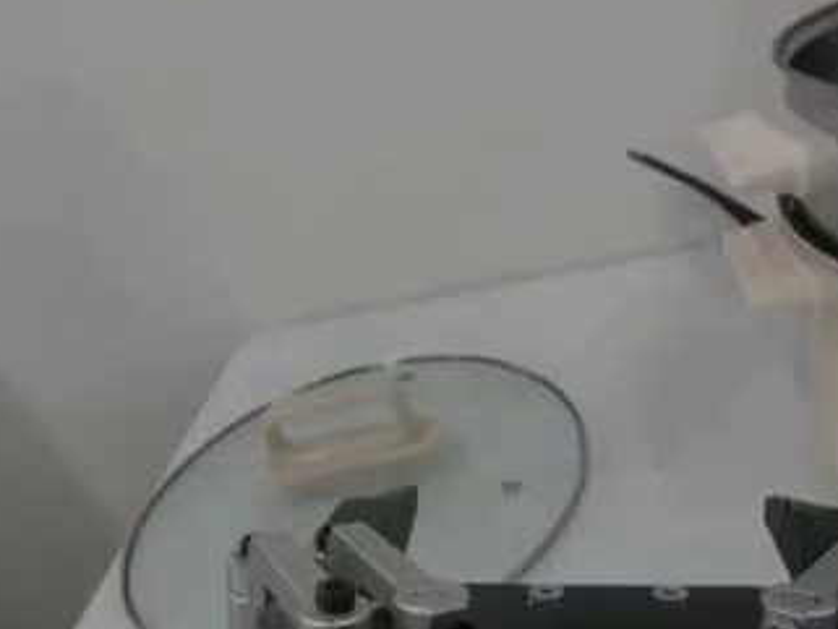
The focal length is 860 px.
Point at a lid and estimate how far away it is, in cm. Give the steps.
Position in the image: (458, 426)
Opposite edges: (123, 574), (579, 425)
Span in pixels = √((579 − 123)² + (574 − 425)²) = 480 px
Physical span ≈ 27.7 cm
Distance = focal length × physical span ÷ span in pixels = 860 × 27.7 ÷ 480 = 49.6 cm
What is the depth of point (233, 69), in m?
0.648
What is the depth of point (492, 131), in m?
0.678
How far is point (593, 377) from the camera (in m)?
0.583
